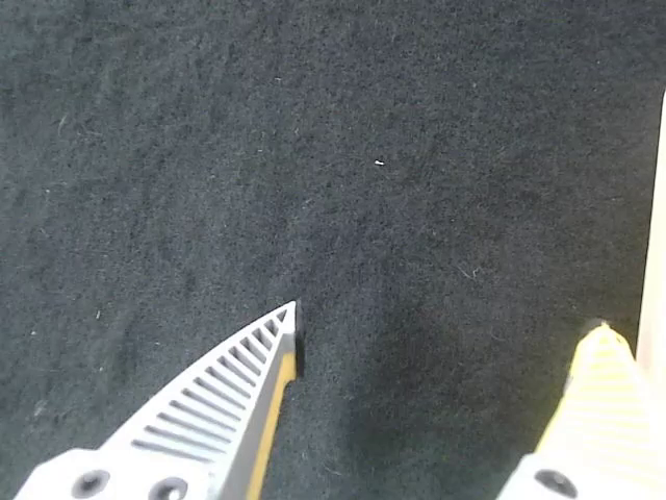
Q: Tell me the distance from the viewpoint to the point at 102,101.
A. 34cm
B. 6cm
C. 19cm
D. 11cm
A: C.
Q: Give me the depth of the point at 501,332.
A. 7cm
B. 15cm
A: B.
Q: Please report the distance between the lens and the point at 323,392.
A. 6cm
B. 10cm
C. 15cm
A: C.
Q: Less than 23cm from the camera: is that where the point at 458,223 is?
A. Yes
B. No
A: A.
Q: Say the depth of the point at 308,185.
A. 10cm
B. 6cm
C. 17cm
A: C.
